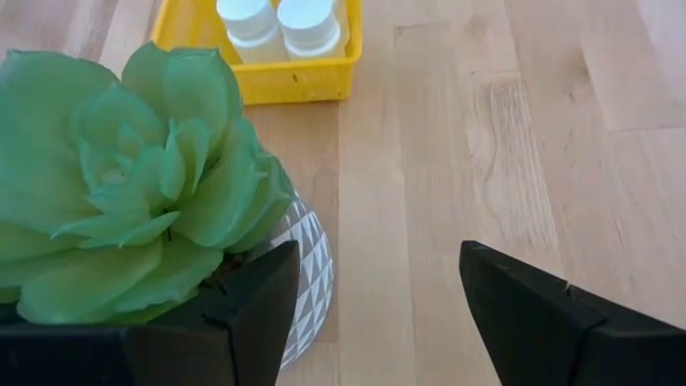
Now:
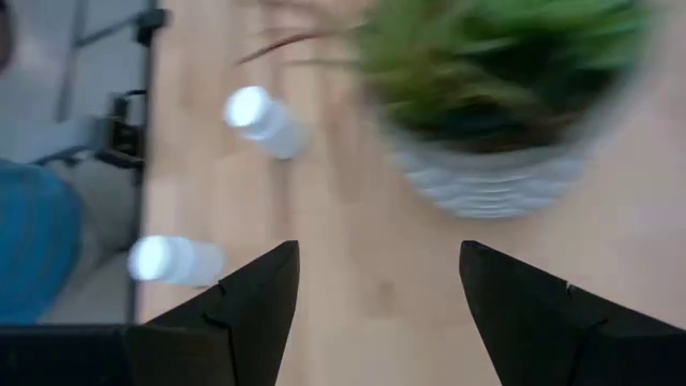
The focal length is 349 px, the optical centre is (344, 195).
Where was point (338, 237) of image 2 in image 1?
hidden
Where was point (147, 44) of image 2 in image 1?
out of view
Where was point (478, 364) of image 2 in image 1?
out of view
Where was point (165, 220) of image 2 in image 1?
out of view
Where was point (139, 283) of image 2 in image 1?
out of view
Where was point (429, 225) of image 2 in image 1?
hidden
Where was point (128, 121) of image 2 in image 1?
out of view
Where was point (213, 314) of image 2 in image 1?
on the gripper
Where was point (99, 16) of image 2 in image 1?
out of view
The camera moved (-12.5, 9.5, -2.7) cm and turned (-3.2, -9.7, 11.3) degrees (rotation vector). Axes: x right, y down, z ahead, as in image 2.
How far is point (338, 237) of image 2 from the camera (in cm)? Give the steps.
In image 1: hidden, so can't triangulate
Estimated depth ≈ 29.7 cm
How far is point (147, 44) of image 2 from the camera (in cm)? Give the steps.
In image 1: out of view, so can't triangulate
Estimated depth ≈ 46.5 cm
